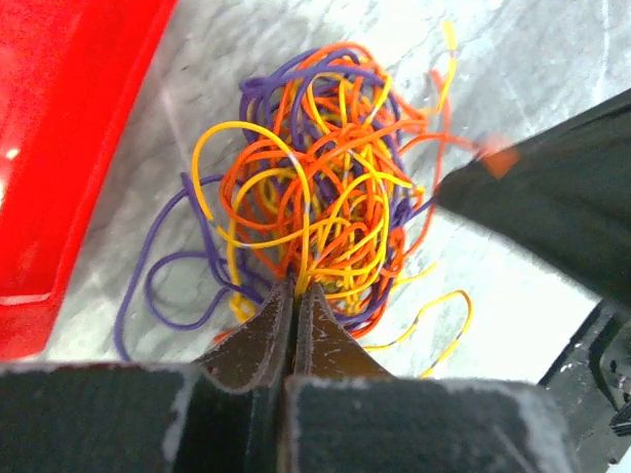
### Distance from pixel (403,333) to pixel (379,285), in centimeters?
5 cm

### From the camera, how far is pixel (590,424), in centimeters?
29 cm

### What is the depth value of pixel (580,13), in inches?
9 in

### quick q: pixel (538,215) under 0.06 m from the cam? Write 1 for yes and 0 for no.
0

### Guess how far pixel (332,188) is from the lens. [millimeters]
149 mm

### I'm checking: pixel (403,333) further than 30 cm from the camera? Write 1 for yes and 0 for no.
0

